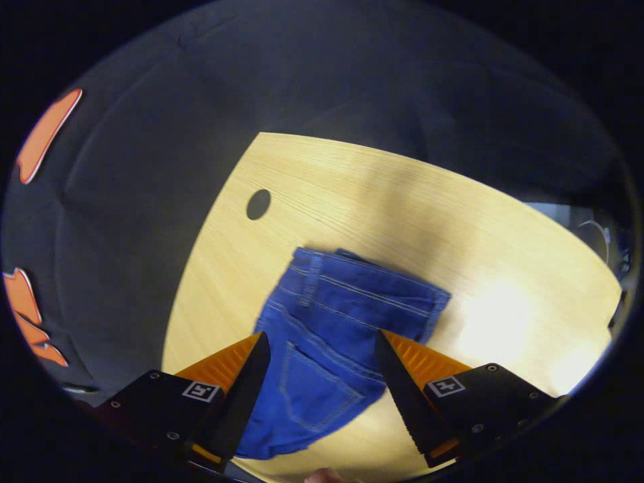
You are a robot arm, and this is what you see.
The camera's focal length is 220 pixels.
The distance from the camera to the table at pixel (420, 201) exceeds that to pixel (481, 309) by 59 mm.
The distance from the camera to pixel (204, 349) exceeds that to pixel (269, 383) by 94 mm.
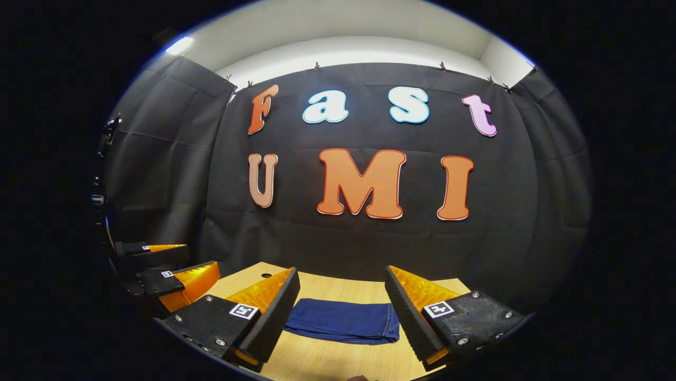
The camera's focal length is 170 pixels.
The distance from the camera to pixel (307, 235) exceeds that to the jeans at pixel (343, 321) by 403 mm.
